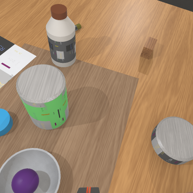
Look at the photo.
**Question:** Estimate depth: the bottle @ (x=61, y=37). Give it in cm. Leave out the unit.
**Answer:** 37.3

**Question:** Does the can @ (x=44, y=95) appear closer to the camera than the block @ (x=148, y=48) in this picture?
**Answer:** Yes.

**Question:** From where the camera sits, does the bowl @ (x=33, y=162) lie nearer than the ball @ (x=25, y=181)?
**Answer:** No.

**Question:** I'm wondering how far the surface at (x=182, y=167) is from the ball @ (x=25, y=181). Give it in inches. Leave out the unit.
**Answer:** 10.7

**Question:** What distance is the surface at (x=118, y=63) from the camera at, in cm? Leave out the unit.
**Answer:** 47.0

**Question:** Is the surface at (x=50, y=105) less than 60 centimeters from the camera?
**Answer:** Yes.

